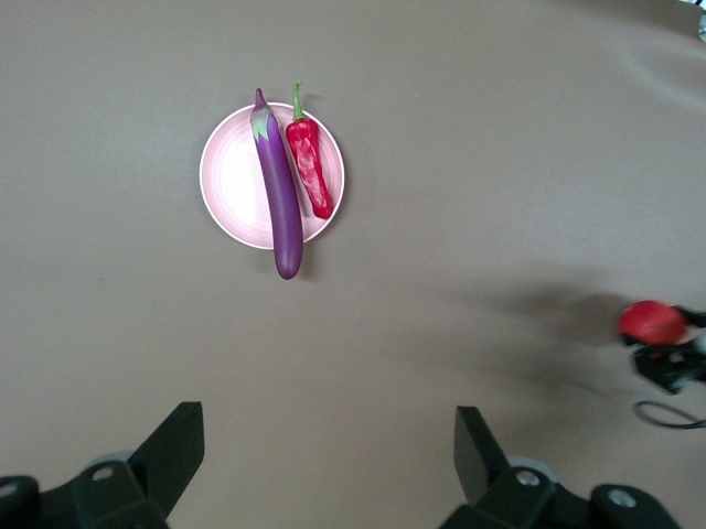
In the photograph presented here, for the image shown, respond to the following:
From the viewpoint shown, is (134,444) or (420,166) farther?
(134,444)

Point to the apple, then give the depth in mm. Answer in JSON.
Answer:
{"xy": [651, 320], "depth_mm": 553}

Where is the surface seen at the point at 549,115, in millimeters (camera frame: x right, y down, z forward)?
(275, -219, 603)

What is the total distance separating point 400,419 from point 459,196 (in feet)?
1.140

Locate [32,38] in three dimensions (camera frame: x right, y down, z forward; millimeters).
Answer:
(-444, -317, 583)

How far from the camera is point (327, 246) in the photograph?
623 millimetres

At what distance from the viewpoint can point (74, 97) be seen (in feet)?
1.945

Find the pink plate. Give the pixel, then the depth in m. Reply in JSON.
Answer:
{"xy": [232, 177], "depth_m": 0.602}

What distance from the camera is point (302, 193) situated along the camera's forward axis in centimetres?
60.8

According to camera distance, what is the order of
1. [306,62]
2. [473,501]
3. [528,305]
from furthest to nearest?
1. [528,305]
2. [306,62]
3. [473,501]

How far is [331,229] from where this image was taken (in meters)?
0.621

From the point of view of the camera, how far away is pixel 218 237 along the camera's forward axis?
2.034 ft

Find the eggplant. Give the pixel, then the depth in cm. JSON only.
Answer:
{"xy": [279, 187], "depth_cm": 55.2}

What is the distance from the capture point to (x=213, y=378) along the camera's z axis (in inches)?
25.43

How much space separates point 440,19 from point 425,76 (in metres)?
0.079

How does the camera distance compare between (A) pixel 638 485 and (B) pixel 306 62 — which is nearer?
(B) pixel 306 62

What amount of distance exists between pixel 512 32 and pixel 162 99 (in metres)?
0.497

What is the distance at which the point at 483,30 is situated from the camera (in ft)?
1.930

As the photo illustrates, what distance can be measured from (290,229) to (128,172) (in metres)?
0.261

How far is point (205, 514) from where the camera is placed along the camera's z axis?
67.4 cm
